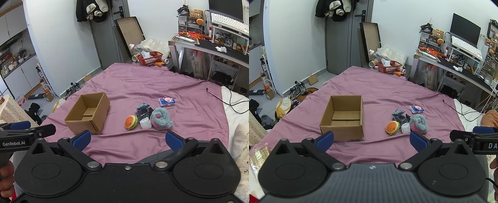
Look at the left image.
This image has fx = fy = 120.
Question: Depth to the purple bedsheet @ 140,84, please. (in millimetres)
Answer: Around 700 mm

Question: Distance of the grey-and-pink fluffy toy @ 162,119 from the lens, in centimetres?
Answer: Around 42.4 cm

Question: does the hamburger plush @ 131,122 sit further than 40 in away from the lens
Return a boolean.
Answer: False

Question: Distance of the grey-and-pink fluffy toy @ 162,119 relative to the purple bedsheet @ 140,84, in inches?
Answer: Around 13.1 in

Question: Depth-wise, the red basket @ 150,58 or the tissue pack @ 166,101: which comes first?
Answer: The tissue pack

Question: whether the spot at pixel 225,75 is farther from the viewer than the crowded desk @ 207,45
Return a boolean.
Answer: True

